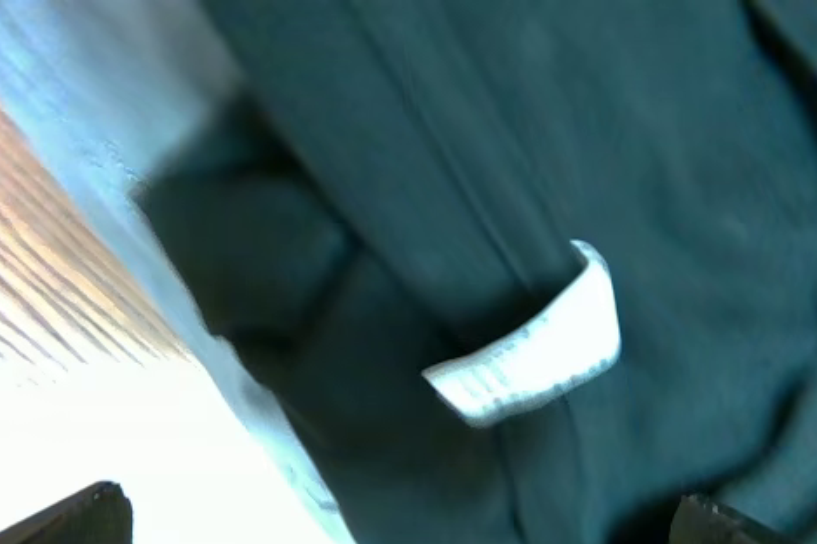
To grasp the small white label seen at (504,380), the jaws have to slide right.
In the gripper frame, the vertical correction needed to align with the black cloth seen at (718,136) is 5.5 cm up.
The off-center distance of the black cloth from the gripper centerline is 6.2 cm right.
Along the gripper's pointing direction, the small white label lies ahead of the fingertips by 1.3 cm.
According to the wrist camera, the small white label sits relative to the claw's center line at 1.8 cm up.
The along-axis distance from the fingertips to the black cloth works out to 4.3 cm.
